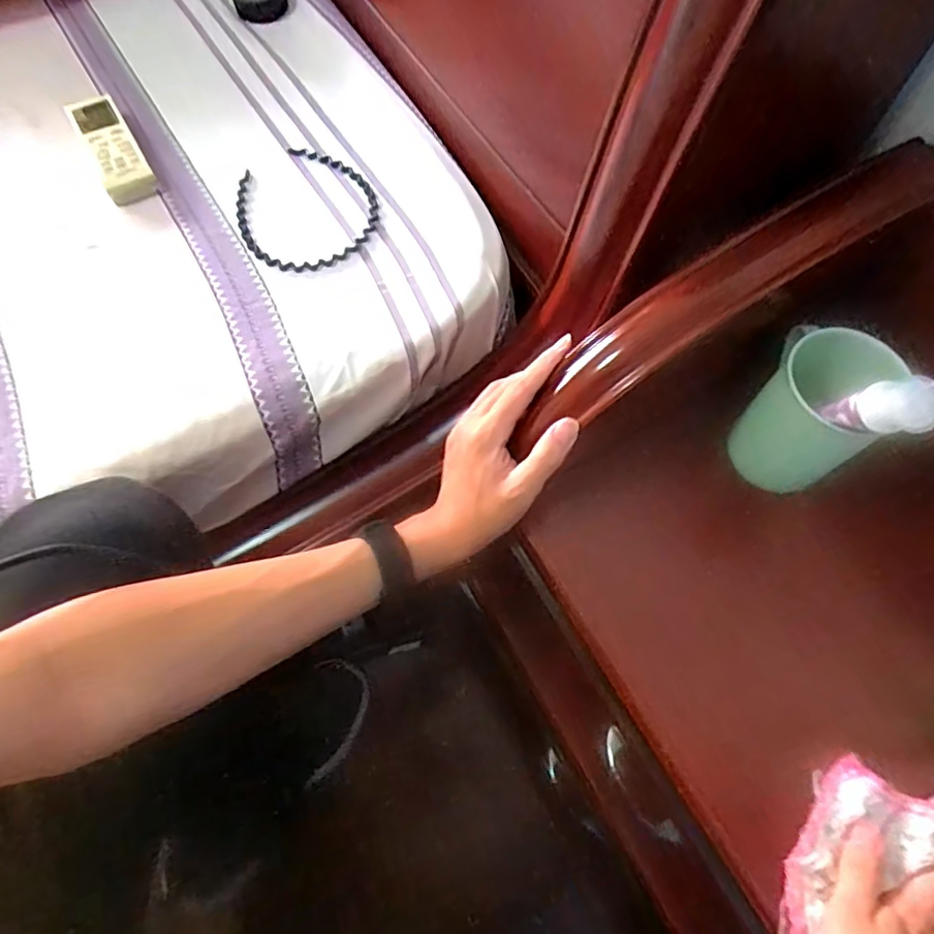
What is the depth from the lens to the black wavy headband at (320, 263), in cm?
52.9
